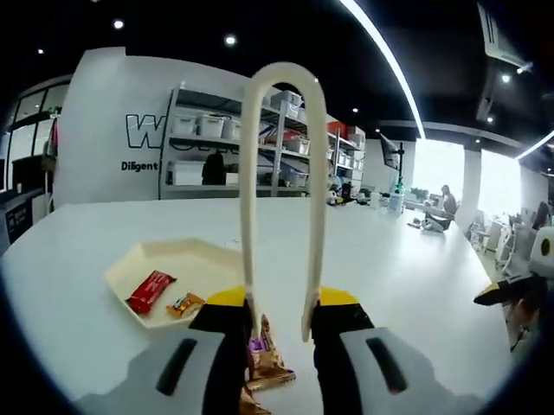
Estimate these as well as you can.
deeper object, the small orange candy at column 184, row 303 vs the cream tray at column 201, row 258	the cream tray
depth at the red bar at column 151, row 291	16 cm
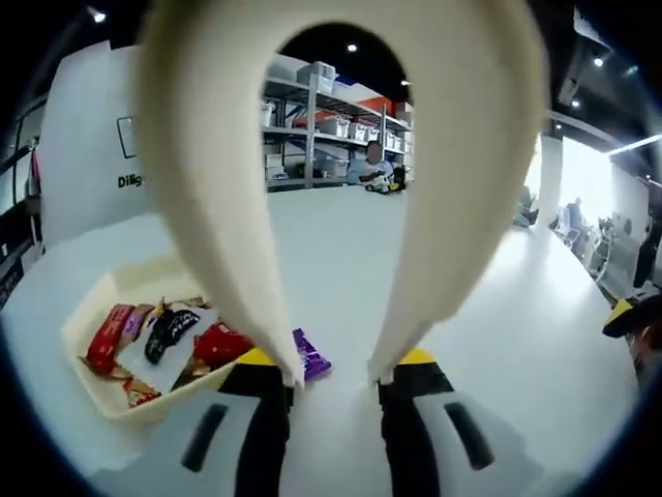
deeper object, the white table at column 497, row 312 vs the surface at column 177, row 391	the white table at column 497, row 312
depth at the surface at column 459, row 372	12 cm
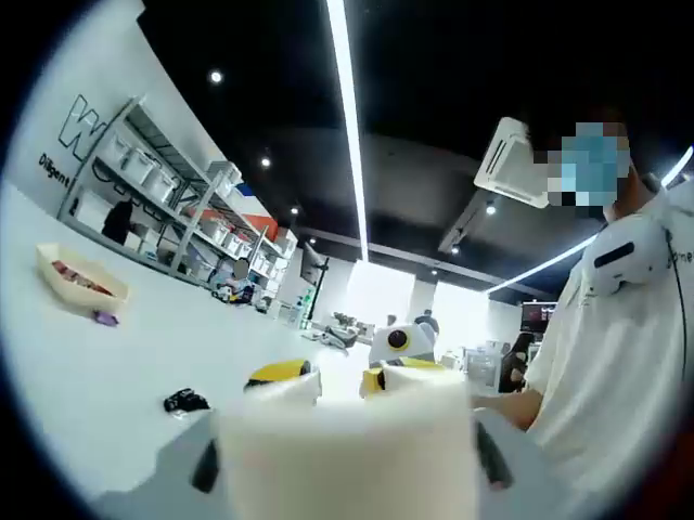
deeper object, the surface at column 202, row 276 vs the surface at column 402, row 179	the surface at column 402, row 179
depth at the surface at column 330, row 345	105 cm
